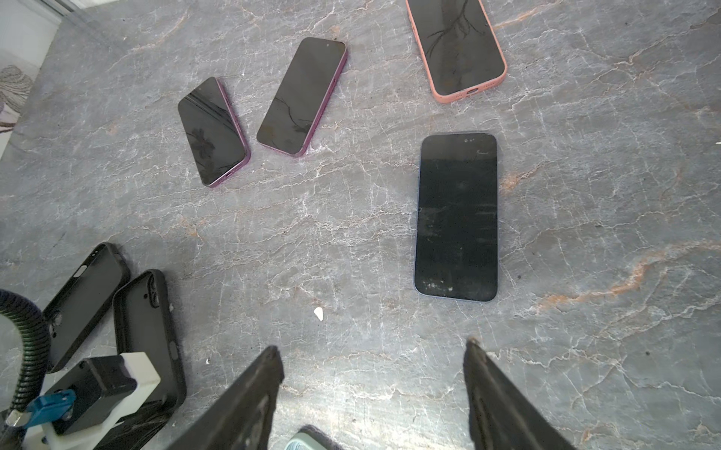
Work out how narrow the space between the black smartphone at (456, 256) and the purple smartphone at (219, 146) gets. 21 centimetres
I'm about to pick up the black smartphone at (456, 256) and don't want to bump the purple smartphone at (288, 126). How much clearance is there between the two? 13 centimetres
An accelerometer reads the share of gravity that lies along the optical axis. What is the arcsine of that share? 69 degrees
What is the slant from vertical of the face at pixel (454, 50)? 89 degrees
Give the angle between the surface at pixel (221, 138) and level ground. 2 degrees
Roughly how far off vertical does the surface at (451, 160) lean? 88 degrees
